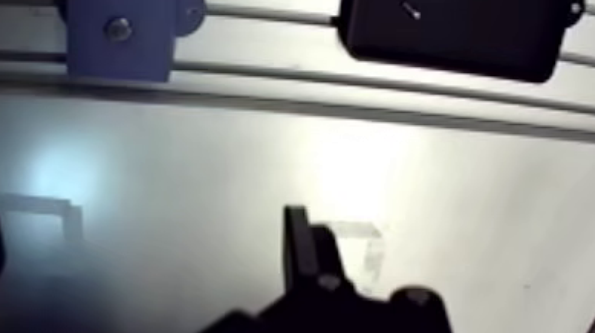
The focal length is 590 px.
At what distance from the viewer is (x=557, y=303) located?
2.179 feet

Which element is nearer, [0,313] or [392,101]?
[392,101]

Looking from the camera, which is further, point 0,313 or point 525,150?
point 0,313

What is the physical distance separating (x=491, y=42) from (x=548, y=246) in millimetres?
256

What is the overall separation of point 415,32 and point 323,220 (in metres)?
0.195

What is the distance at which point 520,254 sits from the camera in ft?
2.006

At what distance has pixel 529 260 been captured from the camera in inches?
24.35

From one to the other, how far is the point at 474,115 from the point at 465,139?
25 millimetres

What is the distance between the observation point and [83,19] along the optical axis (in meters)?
0.373

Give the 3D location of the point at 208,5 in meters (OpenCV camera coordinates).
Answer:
(-0.070, -0.130, 0.456)

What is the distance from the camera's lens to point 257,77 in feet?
1.602

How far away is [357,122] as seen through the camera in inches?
19.93

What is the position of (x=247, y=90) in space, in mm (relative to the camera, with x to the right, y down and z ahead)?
(-42, -64, 493)

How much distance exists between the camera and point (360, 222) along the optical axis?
0.559m

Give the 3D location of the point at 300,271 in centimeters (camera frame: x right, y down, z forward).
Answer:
(0.1, 2.3, 13.0)

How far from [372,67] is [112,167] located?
0.796 feet

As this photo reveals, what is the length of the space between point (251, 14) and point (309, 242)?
1.162 ft

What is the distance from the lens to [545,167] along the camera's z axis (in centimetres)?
55.4

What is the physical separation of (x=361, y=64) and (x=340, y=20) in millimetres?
44

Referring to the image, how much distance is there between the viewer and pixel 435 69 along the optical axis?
0.480 meters

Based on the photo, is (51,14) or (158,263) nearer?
(51,14)

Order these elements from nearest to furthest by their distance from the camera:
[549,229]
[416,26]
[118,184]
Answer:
[416,26]
[118,184]
[549,229]

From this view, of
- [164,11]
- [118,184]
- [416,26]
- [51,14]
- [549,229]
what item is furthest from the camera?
[549,229]
